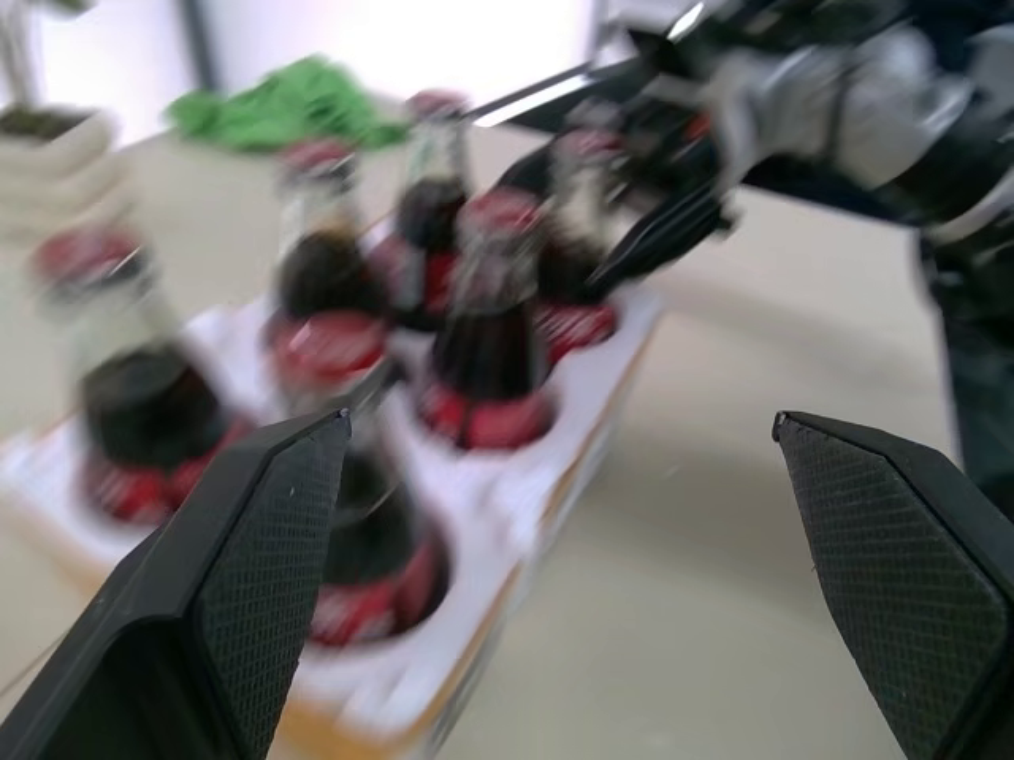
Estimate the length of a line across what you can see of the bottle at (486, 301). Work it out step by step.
Real span ≈ 9.8 cm
Edges: (486, 193), (486, 448)
Span in pixels = 448 - 193 = 255 px
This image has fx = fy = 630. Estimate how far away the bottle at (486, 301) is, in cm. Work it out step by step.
Distance from the camera = focal length × real span / span in pixels = 630 × 9.8 / 255 = 24.2 cm
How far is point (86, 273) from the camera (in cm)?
18.1
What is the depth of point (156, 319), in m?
0.204
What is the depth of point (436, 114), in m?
0.290
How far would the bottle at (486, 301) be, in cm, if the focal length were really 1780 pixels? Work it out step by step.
Distance from the camera = focal length × real span / span in pixels = 1780 × 9.8 / 255 = 68.4 cm
